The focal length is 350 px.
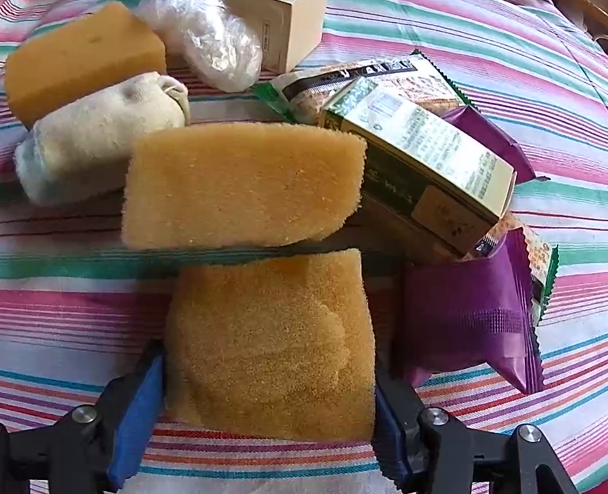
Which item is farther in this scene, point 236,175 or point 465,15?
point 465,15

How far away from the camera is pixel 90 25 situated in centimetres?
12.2

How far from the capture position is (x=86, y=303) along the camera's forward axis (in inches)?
4.70

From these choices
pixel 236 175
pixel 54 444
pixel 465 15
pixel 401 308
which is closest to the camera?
pixel 54 444

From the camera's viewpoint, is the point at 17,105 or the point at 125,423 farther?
the point at 17,105

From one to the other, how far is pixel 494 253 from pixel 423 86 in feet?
0.332

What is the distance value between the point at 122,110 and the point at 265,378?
4.14 inches

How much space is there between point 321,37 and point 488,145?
0.451 feet

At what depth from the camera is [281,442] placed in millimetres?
110

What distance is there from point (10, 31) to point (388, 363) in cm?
42.3

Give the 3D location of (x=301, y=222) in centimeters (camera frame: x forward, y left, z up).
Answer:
(9.3, 0.1, 0.7)

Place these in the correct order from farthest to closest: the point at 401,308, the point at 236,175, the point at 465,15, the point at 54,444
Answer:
1. the point at 465,15
2. the point at 401,308
3. the point at 236,175
4. the point at 54,444

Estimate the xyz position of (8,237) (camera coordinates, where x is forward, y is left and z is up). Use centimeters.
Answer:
(12.4, 14.4, 0.6)

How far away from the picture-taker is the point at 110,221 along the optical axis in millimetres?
134

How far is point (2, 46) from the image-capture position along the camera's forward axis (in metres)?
0.190

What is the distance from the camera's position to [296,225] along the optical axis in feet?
0.305

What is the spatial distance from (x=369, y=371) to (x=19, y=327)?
5.62 inches

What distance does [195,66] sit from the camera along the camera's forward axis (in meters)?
0.149

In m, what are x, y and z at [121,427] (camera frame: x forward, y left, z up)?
(0.065, 0.042, -0.043)

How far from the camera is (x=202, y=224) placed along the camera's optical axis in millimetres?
87

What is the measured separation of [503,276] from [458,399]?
0.056 metres

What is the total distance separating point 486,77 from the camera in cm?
21.3

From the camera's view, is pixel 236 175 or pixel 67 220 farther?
pixel 67 220
